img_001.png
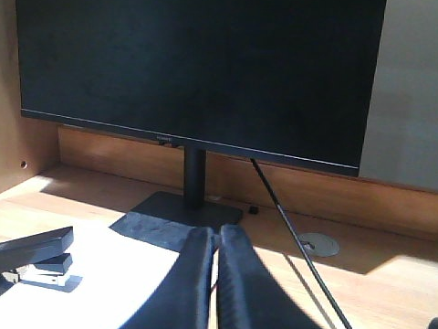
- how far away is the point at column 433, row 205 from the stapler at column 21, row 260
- about 57.3 cm
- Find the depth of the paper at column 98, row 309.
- about 53.0 cm
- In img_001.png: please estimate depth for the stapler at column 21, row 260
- about 54.1 cm
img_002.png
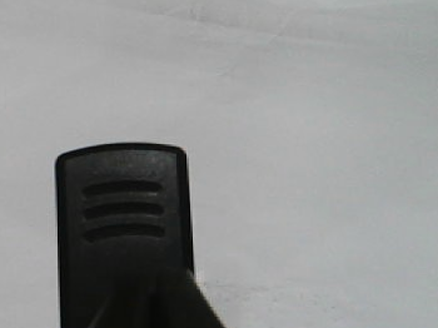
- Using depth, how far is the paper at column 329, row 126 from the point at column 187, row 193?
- about 12.3 cm
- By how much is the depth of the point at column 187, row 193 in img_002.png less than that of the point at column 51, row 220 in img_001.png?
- 58.0 cm
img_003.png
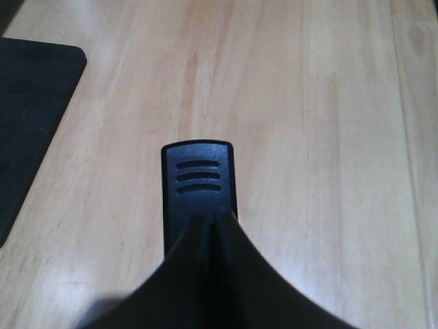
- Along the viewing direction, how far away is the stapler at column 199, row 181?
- about 13.8 cm
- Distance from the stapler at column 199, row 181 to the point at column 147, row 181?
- about 10.9 cm
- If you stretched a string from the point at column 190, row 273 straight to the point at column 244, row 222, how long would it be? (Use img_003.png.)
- about 14.7 cm
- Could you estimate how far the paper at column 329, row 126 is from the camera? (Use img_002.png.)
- about 25.9 cm
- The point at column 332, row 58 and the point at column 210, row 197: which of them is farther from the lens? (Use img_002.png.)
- the point at column 332, row 58
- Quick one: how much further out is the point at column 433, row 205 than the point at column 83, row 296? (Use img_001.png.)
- about 14.0 cm
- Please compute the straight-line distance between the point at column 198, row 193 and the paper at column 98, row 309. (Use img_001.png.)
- about 27.5 cm
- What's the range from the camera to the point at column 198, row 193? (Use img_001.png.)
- about 75.5 cm
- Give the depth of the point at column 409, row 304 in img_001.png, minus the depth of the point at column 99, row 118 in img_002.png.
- 31.6 cm
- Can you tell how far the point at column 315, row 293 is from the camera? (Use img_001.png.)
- about 58.3 cm
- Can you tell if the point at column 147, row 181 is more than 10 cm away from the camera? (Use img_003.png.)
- yes
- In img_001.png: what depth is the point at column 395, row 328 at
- about 53.1 cm
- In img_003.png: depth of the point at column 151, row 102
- about 27.4 cm
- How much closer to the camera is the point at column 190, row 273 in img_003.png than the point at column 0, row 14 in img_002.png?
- 20.5 cm
